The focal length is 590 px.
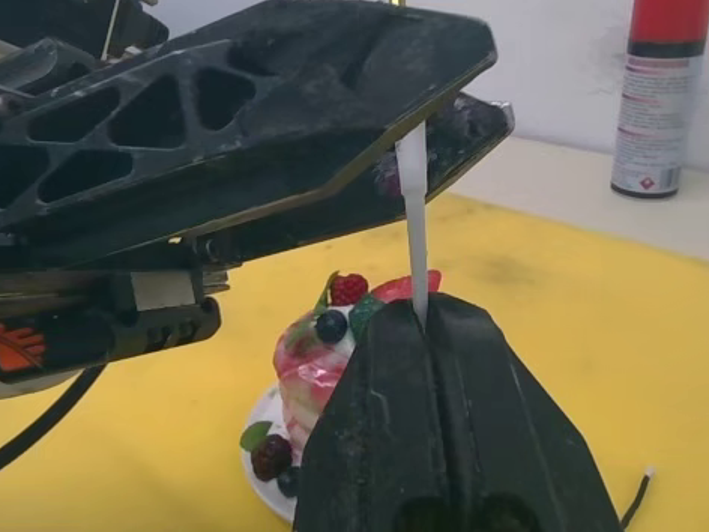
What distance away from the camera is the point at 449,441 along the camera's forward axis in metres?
0.066

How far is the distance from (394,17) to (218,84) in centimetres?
2.4

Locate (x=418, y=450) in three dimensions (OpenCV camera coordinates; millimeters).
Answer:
(7, 19, 62)

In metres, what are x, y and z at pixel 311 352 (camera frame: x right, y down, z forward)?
(-0.018, 0.037, 0.255)

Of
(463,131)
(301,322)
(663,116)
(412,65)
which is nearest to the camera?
(412,65)

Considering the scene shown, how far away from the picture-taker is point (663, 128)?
1.673ft

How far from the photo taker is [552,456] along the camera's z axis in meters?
0.063

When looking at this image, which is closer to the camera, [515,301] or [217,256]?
[217,256]

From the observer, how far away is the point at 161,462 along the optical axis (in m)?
0.302

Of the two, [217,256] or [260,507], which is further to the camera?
[260,507]

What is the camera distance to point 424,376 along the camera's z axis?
0.233 feet

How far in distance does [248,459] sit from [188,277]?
0.179m

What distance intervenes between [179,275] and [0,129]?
0.048 meters

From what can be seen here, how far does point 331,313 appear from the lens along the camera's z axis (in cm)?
25.8

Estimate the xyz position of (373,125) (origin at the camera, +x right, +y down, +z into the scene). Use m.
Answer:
(0.002, -0.018, 0.074)

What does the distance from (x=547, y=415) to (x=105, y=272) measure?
7.9cm

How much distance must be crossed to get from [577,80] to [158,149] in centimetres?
67.5

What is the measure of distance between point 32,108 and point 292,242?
0.211ft

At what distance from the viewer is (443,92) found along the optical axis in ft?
0.244

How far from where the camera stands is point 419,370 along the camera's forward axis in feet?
0.236

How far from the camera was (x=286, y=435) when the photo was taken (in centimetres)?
28.8

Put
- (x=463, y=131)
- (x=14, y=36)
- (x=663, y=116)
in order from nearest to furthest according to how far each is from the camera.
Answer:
(x=463, y=131)
(x=14, y=36)
(x=663, y=116)
